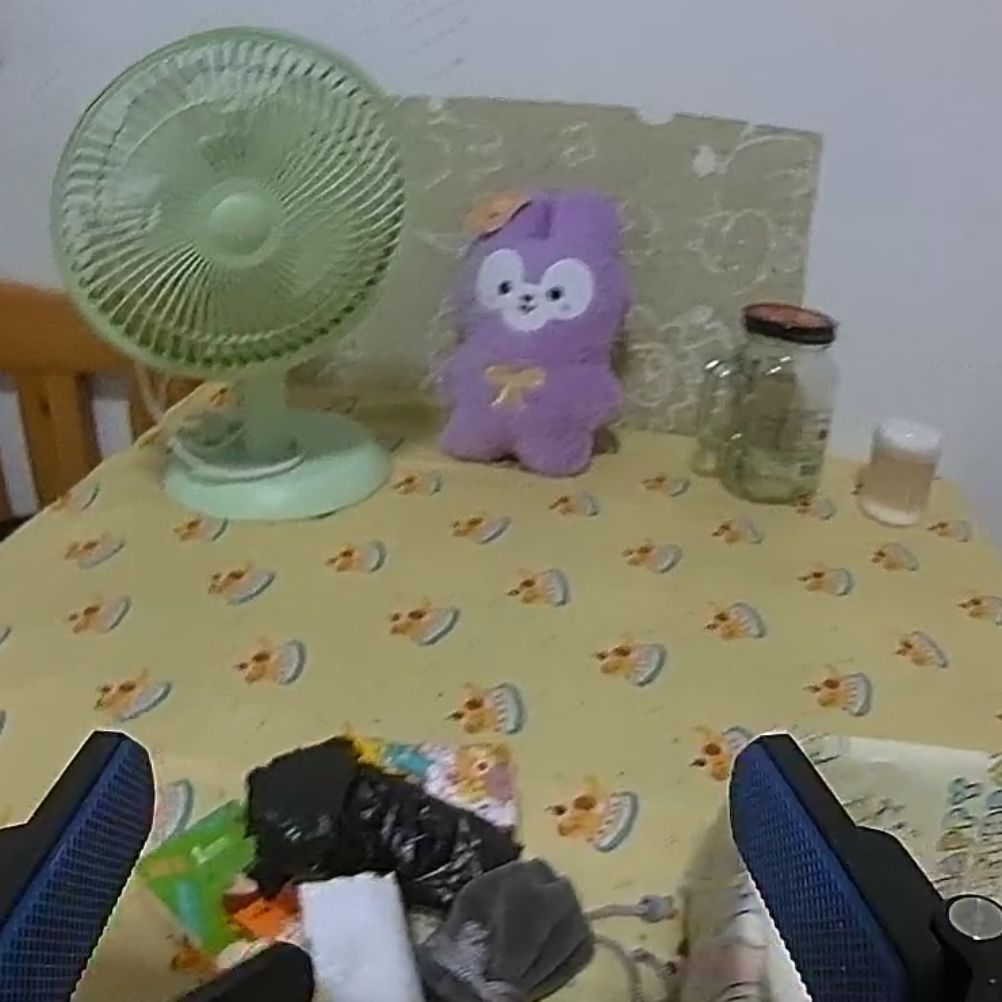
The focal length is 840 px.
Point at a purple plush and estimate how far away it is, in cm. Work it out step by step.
Location: (539, 291)
Opposite edges: (461, 326), (616, 337)
Span in pixels = √((616 - 461)² + (337 - 326)²) = 155 px
Actual span ≈ 12.0 cm
Distance = focal length × actual span / span in pixels = 840 × 12.0 / 155 = 65.0 cm
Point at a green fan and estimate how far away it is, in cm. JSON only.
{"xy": [230, 182], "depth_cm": 42.7}
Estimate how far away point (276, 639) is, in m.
0.448
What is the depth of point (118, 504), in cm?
58.3
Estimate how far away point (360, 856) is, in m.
0.270
